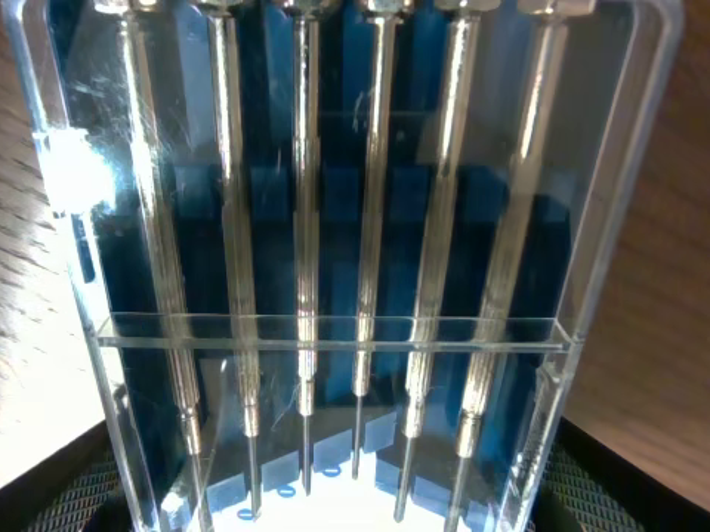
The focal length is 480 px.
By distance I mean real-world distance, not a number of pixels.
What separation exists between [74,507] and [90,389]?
33mm

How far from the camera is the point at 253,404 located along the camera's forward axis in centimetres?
7.0

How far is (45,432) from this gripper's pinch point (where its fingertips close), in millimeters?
58

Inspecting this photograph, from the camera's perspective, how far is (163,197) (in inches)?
2.32

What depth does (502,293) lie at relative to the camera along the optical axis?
67 mm

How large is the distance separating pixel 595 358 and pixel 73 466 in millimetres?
91

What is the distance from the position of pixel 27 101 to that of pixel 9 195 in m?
0.016

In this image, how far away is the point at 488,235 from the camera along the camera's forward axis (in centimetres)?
6.4

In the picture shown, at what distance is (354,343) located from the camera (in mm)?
68

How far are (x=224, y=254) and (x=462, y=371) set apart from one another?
3.7 centimetres

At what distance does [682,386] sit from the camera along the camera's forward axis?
0.099 m

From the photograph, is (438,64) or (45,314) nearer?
(438,64)

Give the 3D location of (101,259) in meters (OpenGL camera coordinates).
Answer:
(-0.033, 0.001, -0.060)

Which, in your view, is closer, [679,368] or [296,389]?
[296,389]

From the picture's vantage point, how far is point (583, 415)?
0.334ft

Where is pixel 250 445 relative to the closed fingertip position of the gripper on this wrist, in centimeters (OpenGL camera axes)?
(-1.0, 0.7, 2.2)

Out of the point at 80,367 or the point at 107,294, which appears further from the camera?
the point at 80,367

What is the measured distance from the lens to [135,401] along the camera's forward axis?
6.7 cm

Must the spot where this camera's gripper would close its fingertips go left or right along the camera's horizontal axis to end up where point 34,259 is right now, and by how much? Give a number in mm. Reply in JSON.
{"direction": "left", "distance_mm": 48}

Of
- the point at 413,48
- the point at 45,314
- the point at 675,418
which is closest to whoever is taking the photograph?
the point at 413,48

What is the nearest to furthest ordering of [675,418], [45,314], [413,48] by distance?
[413,48] < [45,314] < [675,418]

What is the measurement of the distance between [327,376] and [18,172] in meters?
0.057

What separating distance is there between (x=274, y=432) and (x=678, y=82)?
3.09 inches

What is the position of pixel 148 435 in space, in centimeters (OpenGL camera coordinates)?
(-3.1, -2.5, -6.9)

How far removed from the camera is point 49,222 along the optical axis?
75 mm

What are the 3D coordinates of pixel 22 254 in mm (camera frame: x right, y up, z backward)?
(-56, 2, -77)
